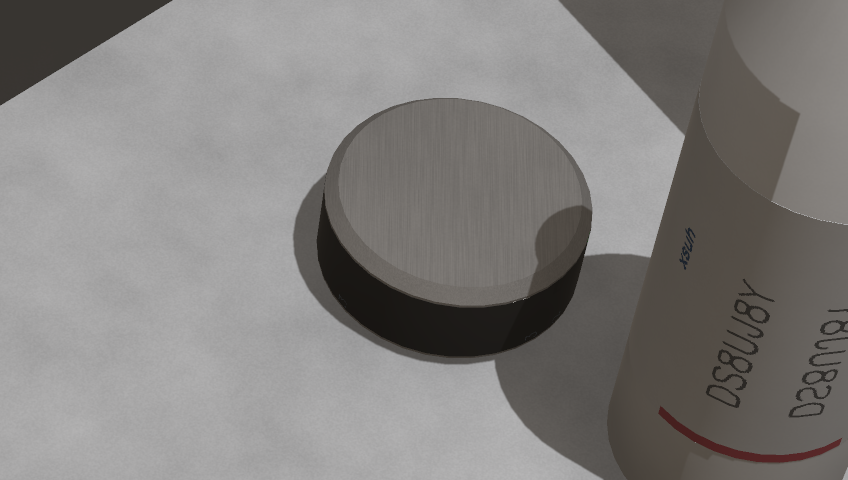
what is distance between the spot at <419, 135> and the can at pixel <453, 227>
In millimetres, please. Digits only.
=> 38
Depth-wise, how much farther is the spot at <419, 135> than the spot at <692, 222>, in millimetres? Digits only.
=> 121
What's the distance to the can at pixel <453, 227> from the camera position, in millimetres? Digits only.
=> 896
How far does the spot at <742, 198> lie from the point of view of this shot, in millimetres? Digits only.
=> 771
